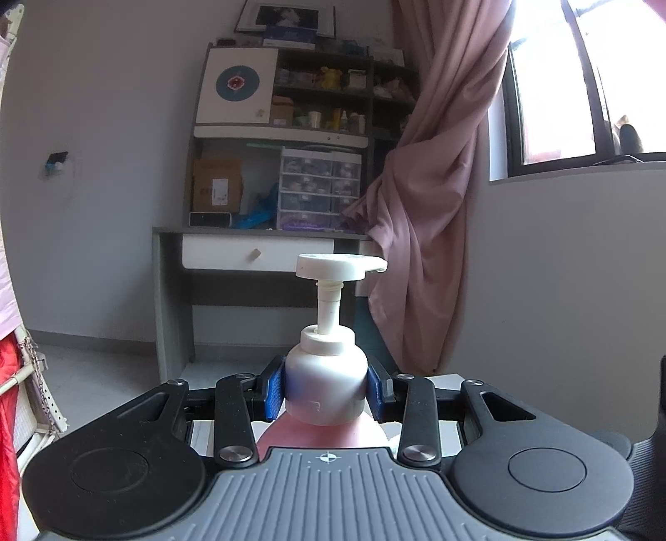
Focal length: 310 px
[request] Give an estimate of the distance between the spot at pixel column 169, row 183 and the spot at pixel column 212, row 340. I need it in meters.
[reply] around 1.018 meters
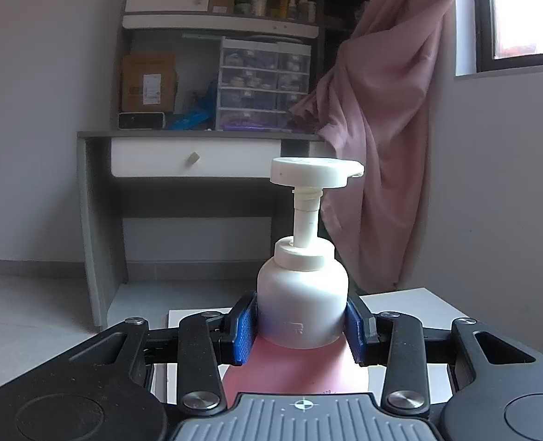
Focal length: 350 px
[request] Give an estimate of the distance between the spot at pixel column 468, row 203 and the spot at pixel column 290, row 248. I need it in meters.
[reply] around 1.138 meters
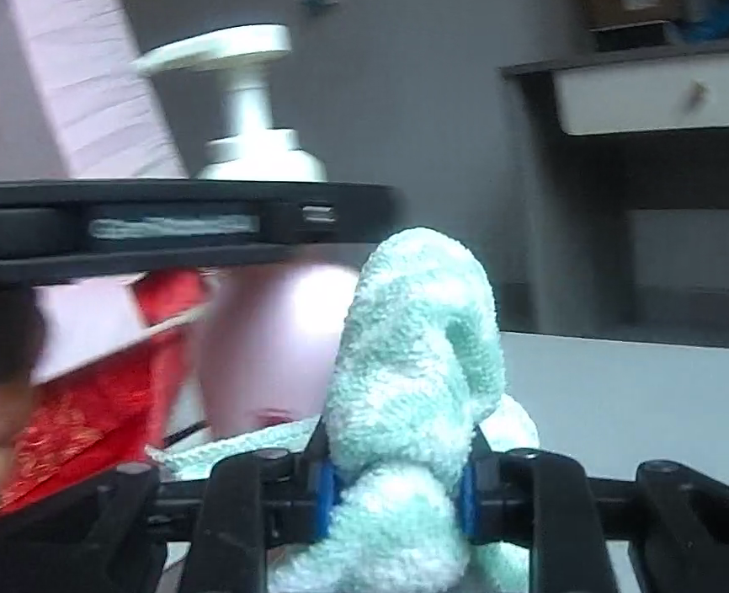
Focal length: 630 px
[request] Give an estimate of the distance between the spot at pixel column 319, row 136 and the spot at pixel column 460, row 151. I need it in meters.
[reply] around 0.704 meters
